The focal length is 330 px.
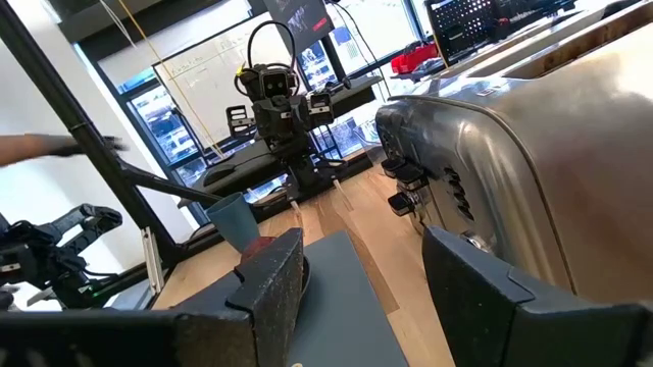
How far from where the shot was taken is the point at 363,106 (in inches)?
44.46

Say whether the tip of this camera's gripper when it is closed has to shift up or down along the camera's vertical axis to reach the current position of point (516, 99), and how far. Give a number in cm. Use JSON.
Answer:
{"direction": "up", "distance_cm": 6.7}

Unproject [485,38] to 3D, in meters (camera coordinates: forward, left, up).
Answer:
(2.330, -1.084, 1.040)

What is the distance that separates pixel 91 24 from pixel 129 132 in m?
0.942

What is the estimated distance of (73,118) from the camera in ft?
2.094

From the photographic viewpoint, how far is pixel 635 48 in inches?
7.12

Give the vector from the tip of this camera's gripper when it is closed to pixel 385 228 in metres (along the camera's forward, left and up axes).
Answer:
(0.384, -0.068, -0.047)

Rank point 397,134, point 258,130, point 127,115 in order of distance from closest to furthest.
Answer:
point 397,134
point 258,130
point 127,115

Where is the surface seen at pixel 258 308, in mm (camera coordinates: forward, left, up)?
(62, 14, -23)

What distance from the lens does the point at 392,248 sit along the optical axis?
44.2cm

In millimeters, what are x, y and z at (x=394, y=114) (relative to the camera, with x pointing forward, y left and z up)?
(308, -58, 65)

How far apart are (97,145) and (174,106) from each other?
263.7 cm

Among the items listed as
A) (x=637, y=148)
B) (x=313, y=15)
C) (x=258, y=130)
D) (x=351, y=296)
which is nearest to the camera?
(x=637, y=148)

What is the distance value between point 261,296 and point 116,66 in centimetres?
371.4

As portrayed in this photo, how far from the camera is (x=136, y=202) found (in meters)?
0.702

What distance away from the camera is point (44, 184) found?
258.3cm

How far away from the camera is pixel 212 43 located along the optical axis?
8.901 feet

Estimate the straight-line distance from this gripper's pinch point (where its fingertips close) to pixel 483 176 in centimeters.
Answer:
11.6

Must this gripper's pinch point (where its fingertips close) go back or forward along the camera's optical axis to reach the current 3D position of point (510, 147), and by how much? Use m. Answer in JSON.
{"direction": "forward", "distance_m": 0.069}

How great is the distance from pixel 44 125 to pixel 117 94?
2.264 ft

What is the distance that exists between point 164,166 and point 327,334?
3.398 metres

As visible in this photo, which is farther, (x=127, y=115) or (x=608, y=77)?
(x=127, y=115)

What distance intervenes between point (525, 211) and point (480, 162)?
0.037 meters

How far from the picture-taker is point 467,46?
7.639ft

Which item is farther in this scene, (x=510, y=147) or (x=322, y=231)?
(x=322, y=231)

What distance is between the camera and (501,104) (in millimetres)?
187

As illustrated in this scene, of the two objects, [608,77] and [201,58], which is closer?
[608,77]
